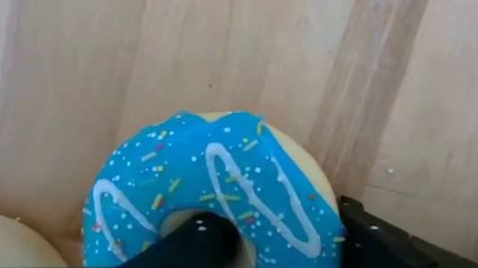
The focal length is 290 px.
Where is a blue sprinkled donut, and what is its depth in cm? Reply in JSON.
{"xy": [223, 204], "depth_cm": 8.0}
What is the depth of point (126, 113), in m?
0.10
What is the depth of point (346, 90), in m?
0.10
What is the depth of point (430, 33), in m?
0.09
